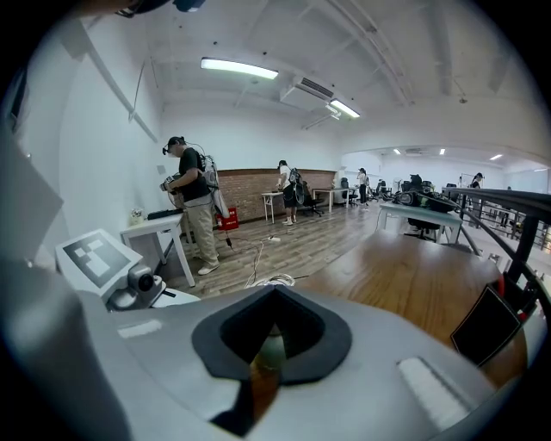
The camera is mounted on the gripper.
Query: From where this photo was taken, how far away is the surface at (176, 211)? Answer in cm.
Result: I'd estimate 150.8 cm.
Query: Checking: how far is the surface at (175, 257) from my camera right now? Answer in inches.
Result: 74.0 in, roughly.
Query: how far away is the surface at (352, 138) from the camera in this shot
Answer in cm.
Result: I'd say 397.2 cm.
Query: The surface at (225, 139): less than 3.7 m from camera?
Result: Yes.
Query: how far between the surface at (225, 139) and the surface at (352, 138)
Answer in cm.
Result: It's about 441.0 cm.
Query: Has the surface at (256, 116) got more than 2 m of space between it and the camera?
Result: Yes.
